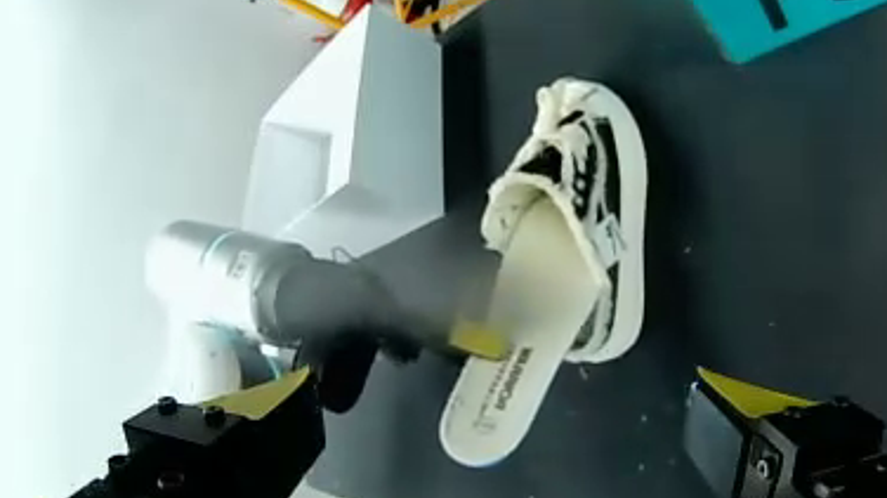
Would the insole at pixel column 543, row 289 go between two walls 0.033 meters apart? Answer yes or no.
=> no
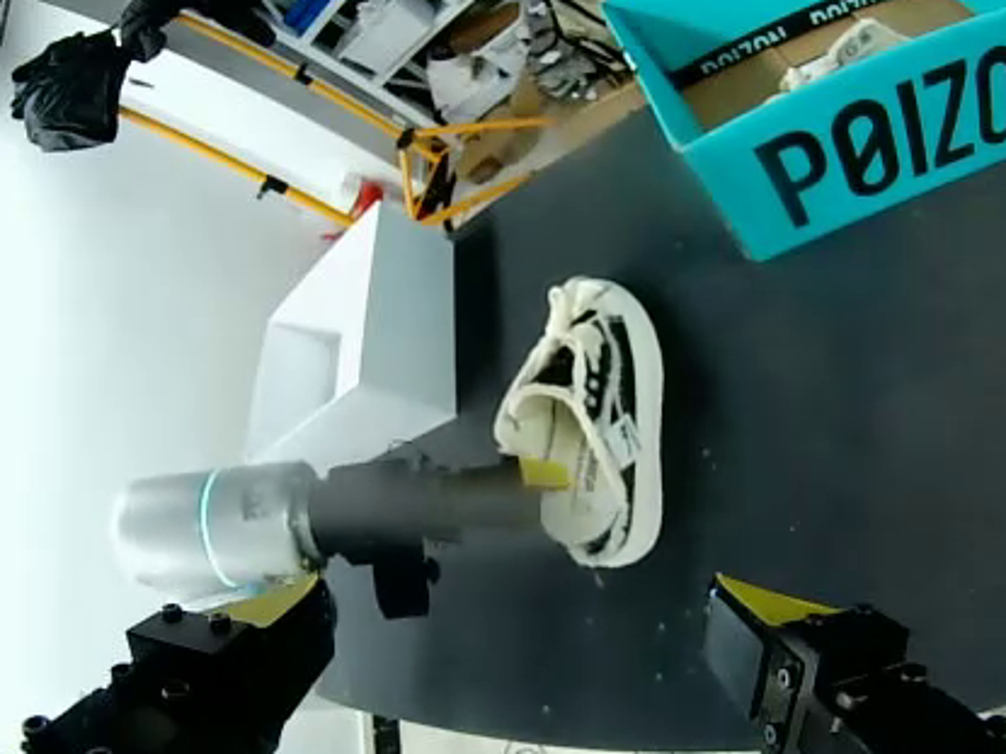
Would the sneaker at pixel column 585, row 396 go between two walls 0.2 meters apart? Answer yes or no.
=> yes
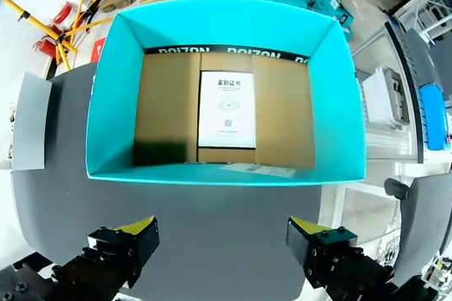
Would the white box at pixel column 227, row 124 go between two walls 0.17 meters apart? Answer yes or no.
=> yes
